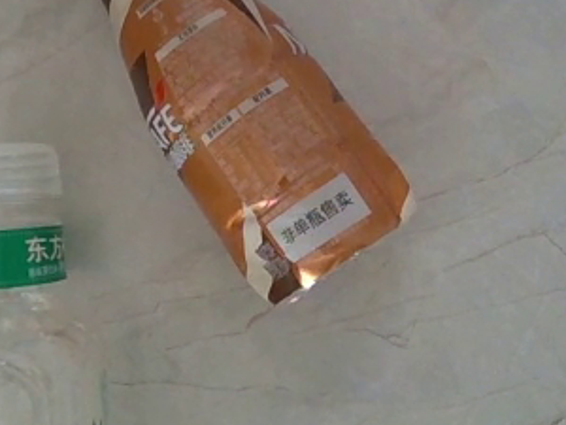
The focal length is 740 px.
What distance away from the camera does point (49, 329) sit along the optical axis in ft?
0.782

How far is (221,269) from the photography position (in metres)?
0.277

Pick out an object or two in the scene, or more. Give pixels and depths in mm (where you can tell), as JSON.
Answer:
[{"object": "brown-labelled bottle", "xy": [240, 123], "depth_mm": 217}, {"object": "clear green-banded bottle", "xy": [6, 376]}]

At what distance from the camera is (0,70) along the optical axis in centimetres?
27.4

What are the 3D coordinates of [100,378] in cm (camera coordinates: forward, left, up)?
(25.1, 6.2, -5.6)

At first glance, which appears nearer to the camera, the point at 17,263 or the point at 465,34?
the point at 17,263

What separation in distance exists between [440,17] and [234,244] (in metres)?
0.117

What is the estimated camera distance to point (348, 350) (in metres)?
0.278

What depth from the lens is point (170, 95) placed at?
0.224 metres

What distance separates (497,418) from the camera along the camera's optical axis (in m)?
0.278

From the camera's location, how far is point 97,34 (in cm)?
27.4

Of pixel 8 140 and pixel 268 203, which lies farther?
pixel 8 140

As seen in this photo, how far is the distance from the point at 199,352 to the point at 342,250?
9.2 centimetres

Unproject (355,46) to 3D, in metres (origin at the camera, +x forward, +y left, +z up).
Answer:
(0.274, -0.026, 0.061)

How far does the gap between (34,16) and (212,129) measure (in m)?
0.105

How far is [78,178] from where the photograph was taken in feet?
0.905

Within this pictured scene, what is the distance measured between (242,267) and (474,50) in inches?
4.68
